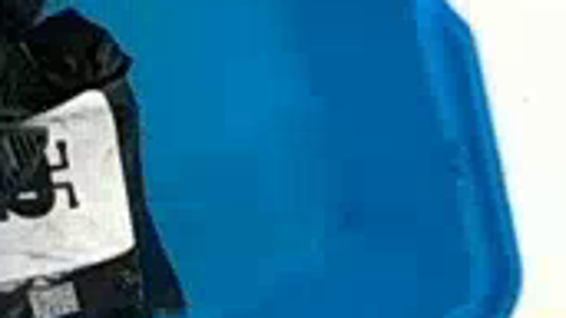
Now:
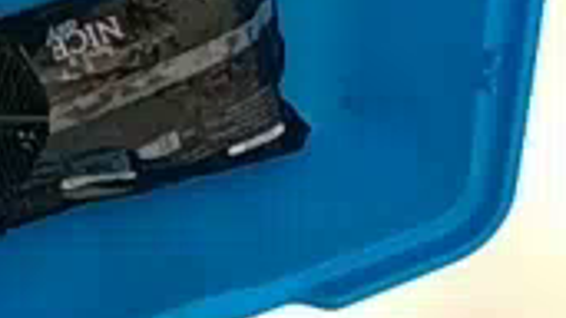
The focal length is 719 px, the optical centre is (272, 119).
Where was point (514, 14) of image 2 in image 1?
[462, 105]
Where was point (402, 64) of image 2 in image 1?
[382, 174]
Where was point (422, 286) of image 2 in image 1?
out of view
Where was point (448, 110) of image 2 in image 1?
[435, 204]
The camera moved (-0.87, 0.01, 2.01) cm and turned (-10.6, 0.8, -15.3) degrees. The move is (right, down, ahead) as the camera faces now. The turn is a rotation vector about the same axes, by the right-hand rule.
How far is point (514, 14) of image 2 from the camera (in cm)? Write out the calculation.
In image 1: (462, 105)
Lens distortion: small
Corrected for the turn = (462, 105) rotated by (10.6, -0.8, 15.3) degrees = (469, 22)
Parallax in x = 469 - 514 = -45 px
Pixels from centre = 469 - 272 = 197 px
Depth = (focal length * move right - pixels from centre * move ahead) / parallax = (719 * (-0.87) - 197 * 2.01) / (-45) = (-625.53 - 395.97) / (-45) = -1021.5 / (-45) = 22.7 cm
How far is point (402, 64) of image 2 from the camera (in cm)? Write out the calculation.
In image 1: (382, 174)
Lens distortion: small
Corrected for the turn = (382, 174) rotated by (10.6, -0.8, 15.3) degrees = (371, 68)
Parallax in x = 371 - 402 = -31 px
Pixels from centre = 371 - 272 = 99 px
Depth = (focal length * move right - pixels from centre * move ahead) / parallax = (719 * (-0.87) - 99 * 2.01) / (-31) = (-625.53 - 198.99) / (-31) = -824.52 / (-31) = 26.6 cm
